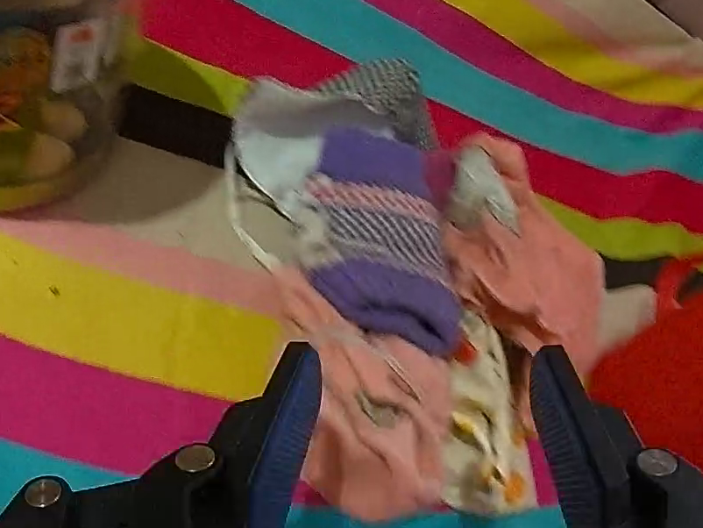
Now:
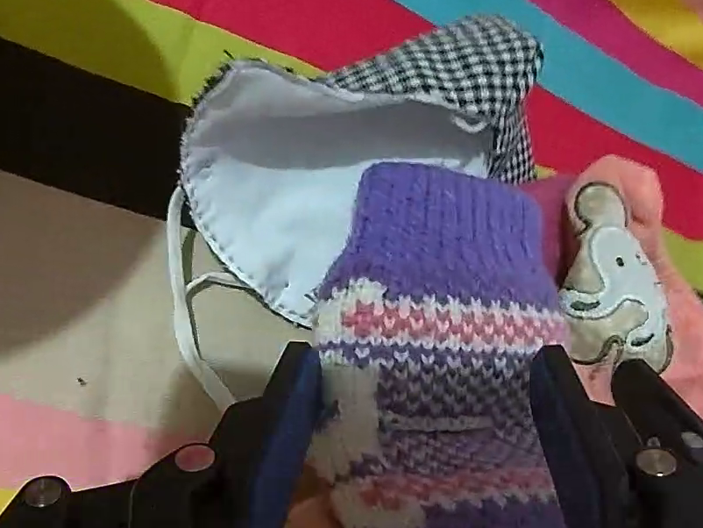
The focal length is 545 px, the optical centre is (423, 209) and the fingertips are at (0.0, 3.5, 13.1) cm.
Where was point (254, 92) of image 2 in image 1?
[269, 94]
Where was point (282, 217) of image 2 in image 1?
[286, 161]
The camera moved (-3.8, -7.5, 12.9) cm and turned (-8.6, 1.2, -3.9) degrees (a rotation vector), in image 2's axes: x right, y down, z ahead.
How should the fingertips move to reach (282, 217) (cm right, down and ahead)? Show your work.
In image 1: (286, 161)
Lens distortion: small
Without the rotation = (286, 161) rotated by (8.6, -1.2, 3.9) degrees = (277, 66)
Parallax in y = 66 - 217 = -151 px
Pixels from centre = 66 - 209 = -143 px
Depth = (focal length × move down - pixels from centre × move ahead) / parallax = (545 × (-7.5) - (-143) × 12.9) / (-151) = (-4087.5 - (-1844.7)) / (-151) = -2242.8 / (-151) = 14.9 cm
Right of the camera = (x - centre x) × depth / focal length = (282 - 423) × 14.9 / 545 = -3.9 cm
Down from the camera = (y - centre y) × depth / focal length = (217 - 209) × 14.9 / 545 = 0.2 cm
From the fingertips = (right, down, depth) - fingertips = (-3.9, 0.2, 14.9) - (0.0, 3.5, 13.1) = (-3.9, -3.3, 1.8) cm
If I closed now, would that point be between the fingertips? no
